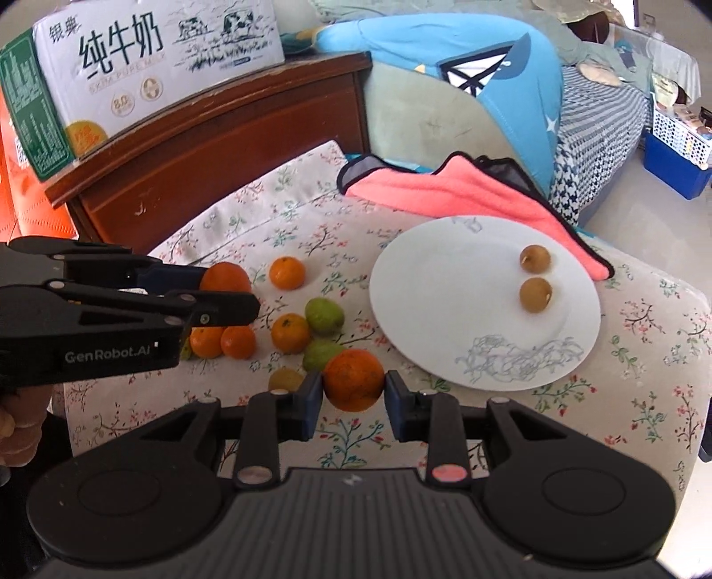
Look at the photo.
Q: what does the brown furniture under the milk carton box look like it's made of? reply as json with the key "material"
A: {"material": "wood"}
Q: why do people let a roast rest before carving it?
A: resting helps the meat hold on to its juices when you cut it.
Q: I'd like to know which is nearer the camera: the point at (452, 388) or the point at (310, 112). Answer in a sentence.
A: In the depth comparison of the point at (452, 388) and the point at (310, 112), the closer one is the point at (452, 388).
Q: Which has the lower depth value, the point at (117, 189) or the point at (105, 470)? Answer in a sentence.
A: Out of the point at (117, 189) and the point at (105, 470), closest to the camera is the point at (105, 470).
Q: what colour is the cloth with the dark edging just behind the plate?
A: it's a coral pink with a black edge.
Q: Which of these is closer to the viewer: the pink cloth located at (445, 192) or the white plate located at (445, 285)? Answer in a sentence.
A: Between the pink cloth located at (445, 192) and the white plate located at (445, 285), the one that comes first in depth is the white plate.
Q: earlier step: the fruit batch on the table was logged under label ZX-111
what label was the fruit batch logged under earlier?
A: the fruit batch was logged under label ZX-111.
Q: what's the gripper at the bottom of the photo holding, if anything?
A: it's holding a small round orange fruit between its jaws.
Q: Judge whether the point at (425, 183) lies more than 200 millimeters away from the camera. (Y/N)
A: Y.
